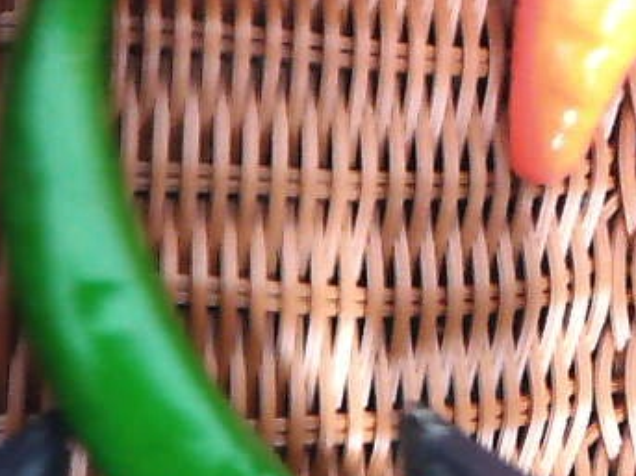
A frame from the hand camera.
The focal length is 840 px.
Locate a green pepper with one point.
(149, 412)
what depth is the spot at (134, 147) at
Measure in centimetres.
14.4
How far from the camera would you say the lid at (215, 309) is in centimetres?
No lid in this image
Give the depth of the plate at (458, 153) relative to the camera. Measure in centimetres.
Not in the image
